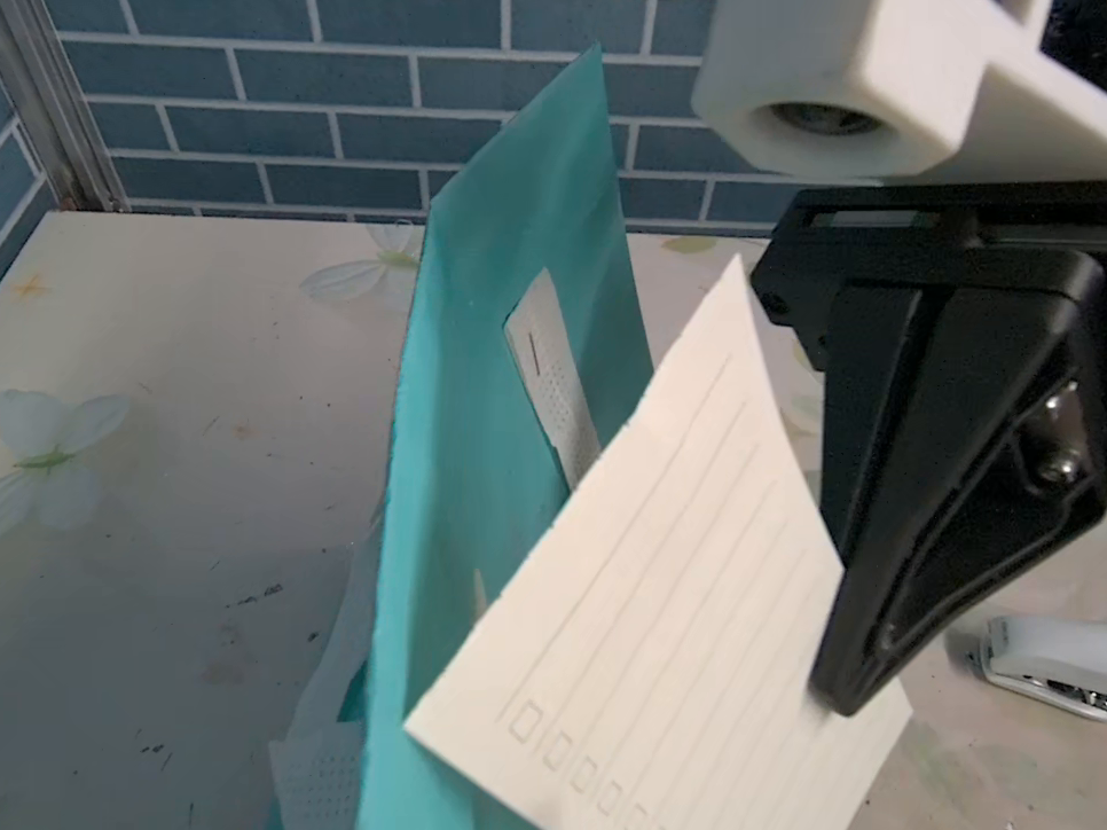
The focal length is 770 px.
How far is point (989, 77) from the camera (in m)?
0.115
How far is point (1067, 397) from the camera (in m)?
0.145
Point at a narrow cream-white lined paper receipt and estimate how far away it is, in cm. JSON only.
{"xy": [622, 707], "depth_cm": 11.8}
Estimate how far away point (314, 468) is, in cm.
41.2
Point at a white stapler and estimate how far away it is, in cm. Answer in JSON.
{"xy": [1073, 664], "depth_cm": 32.9}
